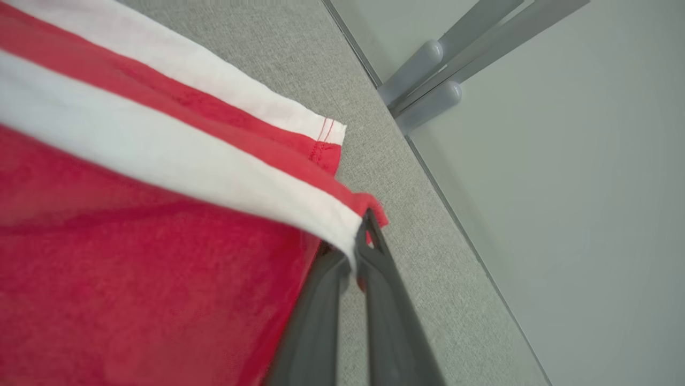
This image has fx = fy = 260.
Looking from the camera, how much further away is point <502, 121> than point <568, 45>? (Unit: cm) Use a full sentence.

The depth offset of point <502, 121> relative to point <568, 45> is 10.3 centimetres.

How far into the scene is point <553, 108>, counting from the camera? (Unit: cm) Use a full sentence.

Along the camera's viewing axis, point <553, 108> is 32.0 centimetres out.

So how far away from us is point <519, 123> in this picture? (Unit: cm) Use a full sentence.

The camera is separated from point <519, 123> by 35.9 centimetres.

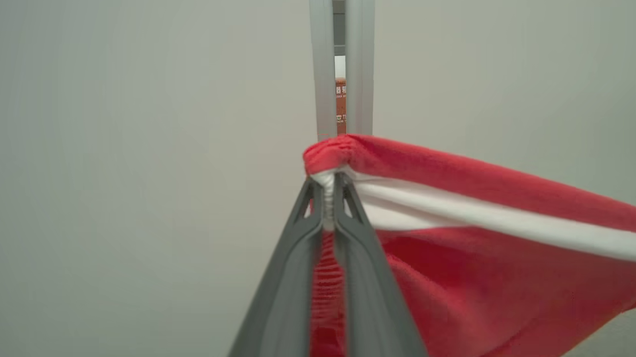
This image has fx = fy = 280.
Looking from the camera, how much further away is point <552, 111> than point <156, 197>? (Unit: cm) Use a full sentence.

The depth offset of point <552, 111> relative to point <156, 197> is 11.0 centimetres.

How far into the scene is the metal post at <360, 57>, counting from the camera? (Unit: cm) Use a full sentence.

Along the camera's viewing axis, the metal post at <360, 57> is 37.2 centimetres out.

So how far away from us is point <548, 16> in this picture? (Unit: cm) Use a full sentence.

The camera is separated from point <548, 16> by 41.4 centimetres.

